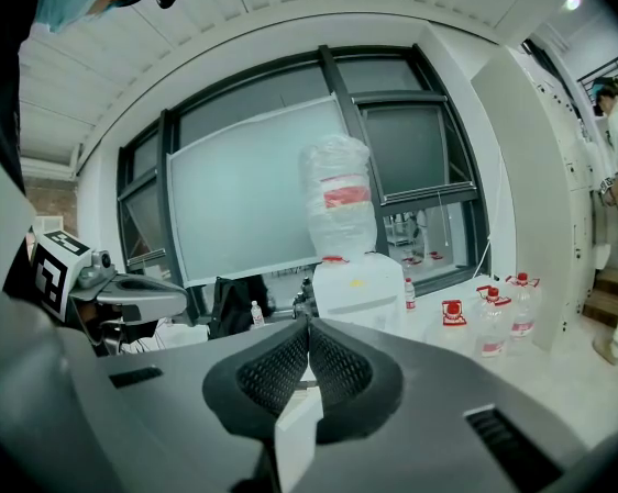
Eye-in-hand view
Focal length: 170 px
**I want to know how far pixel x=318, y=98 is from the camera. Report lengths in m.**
Roughly 1.091m from the viewpoint.

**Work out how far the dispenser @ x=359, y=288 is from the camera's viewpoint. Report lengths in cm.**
Approximately 54.8cm.

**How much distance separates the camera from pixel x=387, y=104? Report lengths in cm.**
Close to 101.7cm.

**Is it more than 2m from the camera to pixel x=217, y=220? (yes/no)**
no

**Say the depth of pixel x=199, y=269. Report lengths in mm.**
It's 1411mm away.

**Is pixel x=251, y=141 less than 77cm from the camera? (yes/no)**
no

